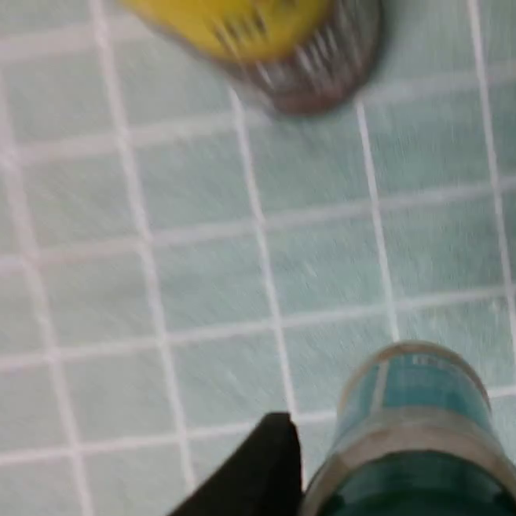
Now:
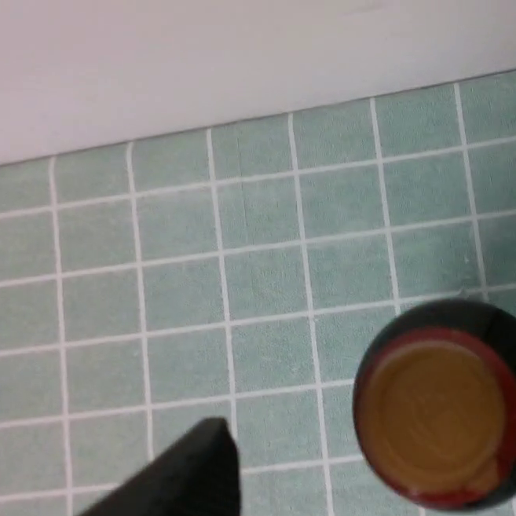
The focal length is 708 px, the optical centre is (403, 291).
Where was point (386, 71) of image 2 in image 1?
out of view
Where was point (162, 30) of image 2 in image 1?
out of view
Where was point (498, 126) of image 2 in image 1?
out of view
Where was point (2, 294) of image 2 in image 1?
out of view
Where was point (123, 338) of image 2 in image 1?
out of view
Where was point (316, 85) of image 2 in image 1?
out of view
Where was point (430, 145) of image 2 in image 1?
out of view
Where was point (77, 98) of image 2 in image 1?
out of view
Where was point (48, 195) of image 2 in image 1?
out of view
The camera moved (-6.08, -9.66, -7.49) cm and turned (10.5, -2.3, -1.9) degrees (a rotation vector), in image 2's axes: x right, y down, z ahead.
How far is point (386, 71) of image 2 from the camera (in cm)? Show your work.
Same point in image 1: out of view, so can't triangulate
Depth ≈ 38.6 cm
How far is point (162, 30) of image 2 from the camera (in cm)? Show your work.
Same point in image 1: out of view, so can't triangulate
Depth ≈ 31.2 cm
